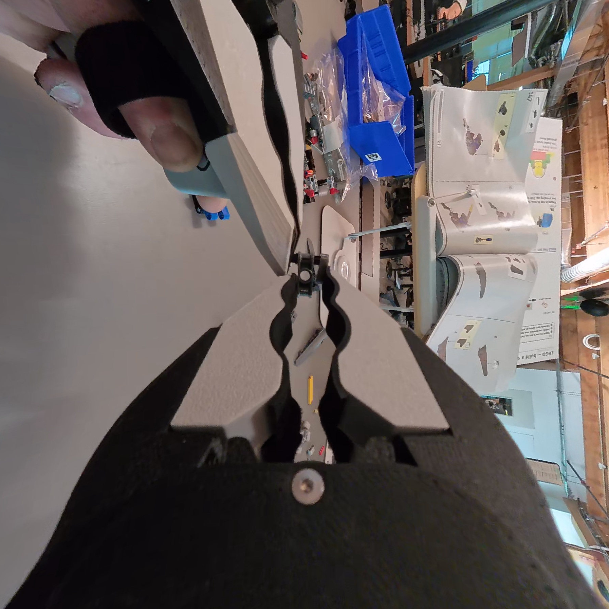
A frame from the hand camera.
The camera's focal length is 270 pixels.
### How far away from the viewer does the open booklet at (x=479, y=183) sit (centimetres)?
43.1 centimetres from the camera.

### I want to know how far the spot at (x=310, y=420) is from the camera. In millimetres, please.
That's 443 millimetres.

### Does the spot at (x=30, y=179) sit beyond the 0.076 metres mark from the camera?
Yes

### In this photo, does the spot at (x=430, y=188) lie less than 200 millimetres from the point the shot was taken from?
No

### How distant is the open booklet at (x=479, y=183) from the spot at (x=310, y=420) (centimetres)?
About 47.0 centimetres.

